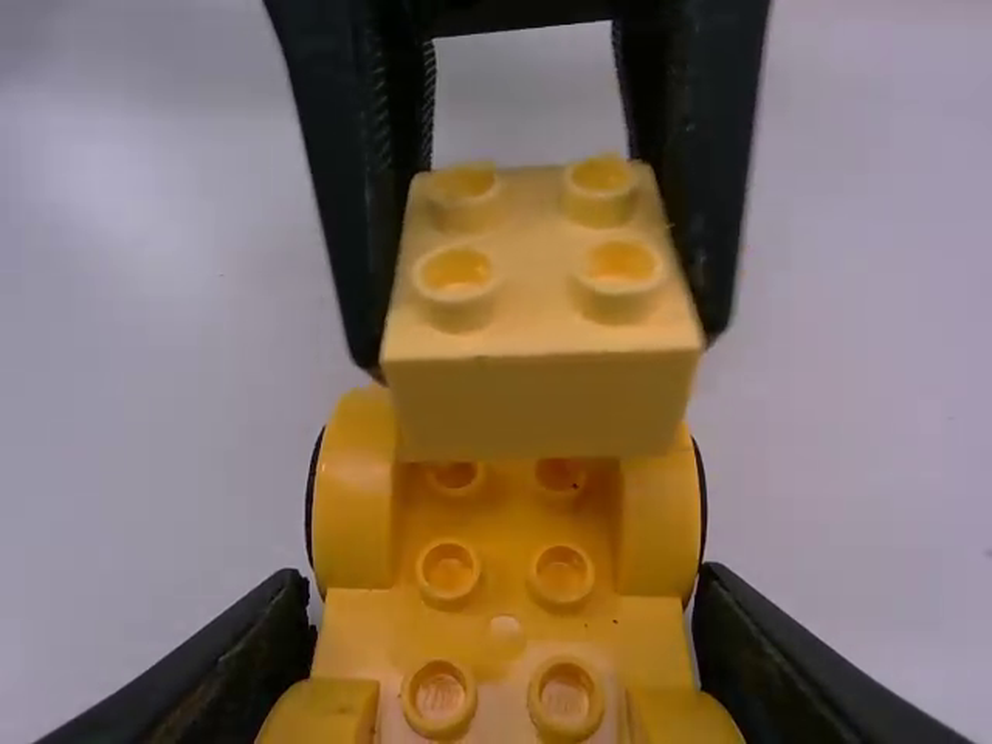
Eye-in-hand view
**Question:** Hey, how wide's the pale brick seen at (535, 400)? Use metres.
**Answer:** approximately 0.033 m

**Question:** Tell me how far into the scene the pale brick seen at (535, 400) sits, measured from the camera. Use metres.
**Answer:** approximately 0.067 m

